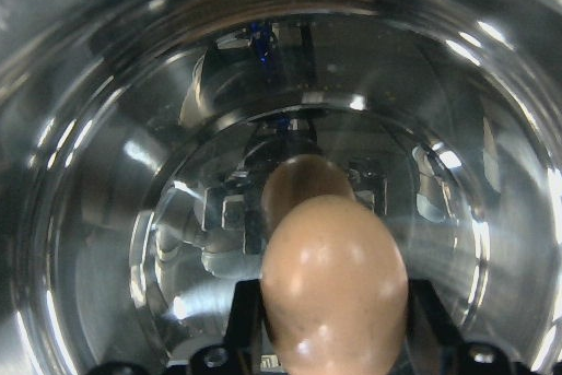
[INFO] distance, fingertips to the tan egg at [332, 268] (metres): 0.030
